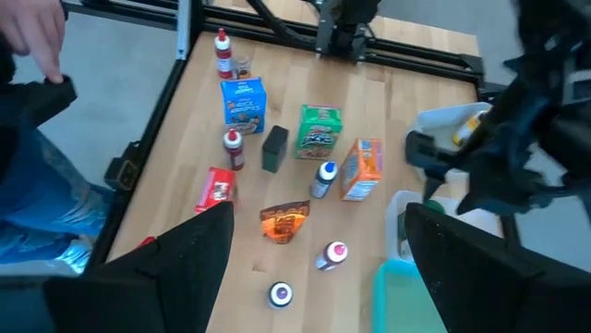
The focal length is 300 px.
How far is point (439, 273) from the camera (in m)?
0.086
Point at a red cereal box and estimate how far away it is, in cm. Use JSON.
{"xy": [220, 191], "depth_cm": 43.4}
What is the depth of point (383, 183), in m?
0.616
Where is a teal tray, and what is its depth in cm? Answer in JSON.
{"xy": [404, 311], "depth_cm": 50.8}
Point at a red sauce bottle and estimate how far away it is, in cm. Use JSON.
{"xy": [233, 137], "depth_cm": 50.5}
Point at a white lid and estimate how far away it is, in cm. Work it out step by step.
Position in the image: (280, 292)
Edge pixels: (269, 294), (292, 294)
Size in pixels = 292 − 269 = 23 px
Actual size ≈ 3.2 cm
Distance = focal length × actual size ÷ size in pixels = 300 × 3.2 ÷ 23 = 41.7 cm
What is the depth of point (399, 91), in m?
0.736
